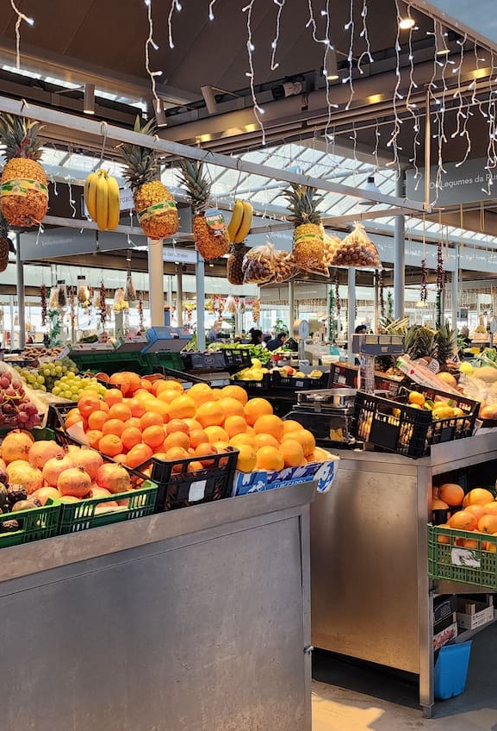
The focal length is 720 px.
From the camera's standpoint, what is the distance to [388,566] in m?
3.40

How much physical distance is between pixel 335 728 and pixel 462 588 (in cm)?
81

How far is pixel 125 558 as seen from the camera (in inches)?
87.0

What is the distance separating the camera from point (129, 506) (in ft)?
7.30

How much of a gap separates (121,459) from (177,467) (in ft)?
0.92

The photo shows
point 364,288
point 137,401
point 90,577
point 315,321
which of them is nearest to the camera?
point 90,577

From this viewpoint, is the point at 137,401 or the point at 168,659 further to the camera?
the point at 137,401

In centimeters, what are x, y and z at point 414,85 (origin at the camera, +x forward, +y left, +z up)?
(614, -142, 240)

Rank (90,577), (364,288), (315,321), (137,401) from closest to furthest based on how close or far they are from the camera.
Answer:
(90,577) < (137,401) < (315,321) < (364,288)

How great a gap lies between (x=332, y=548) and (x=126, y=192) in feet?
16.7

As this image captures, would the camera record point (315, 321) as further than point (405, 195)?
Yes

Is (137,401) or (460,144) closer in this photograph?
(137,401)

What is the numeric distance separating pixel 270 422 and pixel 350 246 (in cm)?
386

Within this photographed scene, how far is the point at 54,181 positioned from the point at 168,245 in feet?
9.41

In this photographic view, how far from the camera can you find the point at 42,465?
2521 mm

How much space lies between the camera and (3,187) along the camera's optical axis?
12.8 feet

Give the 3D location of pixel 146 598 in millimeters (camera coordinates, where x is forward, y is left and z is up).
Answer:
(2260, 314, -721)

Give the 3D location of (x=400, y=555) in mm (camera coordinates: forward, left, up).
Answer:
(3364, -705, -877)

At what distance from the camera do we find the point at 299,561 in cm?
276

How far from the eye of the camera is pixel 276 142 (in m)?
7.88

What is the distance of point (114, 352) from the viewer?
6.30m

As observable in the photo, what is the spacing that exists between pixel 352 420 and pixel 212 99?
180 inches

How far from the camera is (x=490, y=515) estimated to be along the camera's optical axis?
10.7ft
